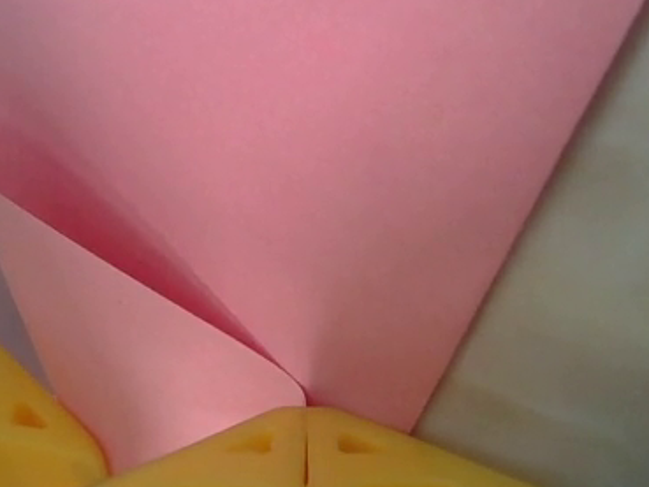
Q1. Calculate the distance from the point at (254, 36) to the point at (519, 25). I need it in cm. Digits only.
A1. 3.2

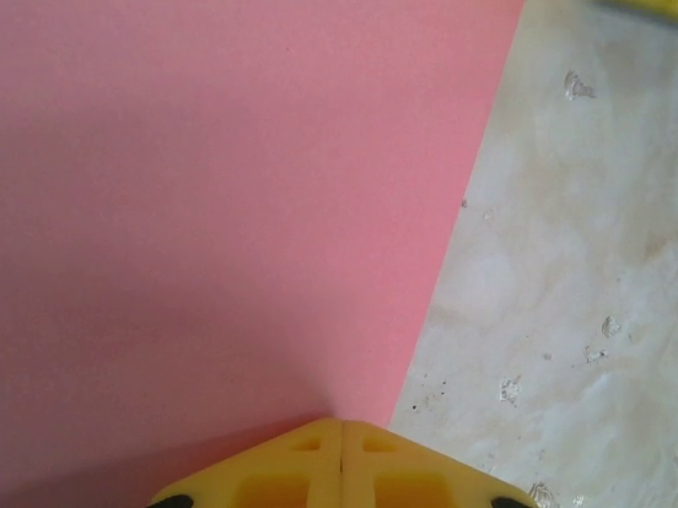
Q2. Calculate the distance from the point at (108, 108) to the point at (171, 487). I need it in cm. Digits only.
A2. 5.3

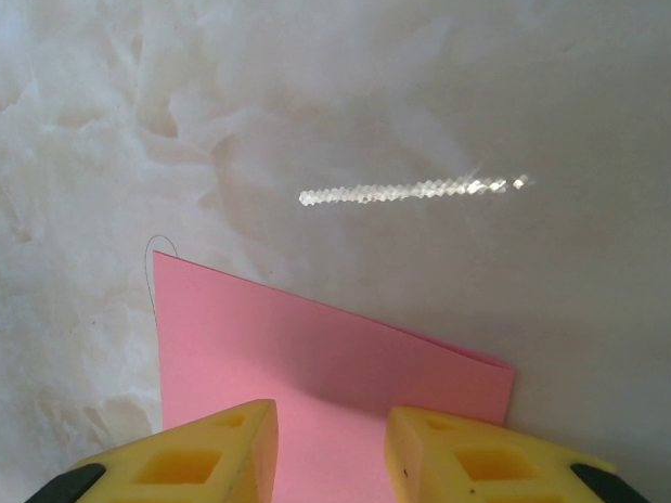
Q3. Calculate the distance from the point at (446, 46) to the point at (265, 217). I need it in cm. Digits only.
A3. 4.9

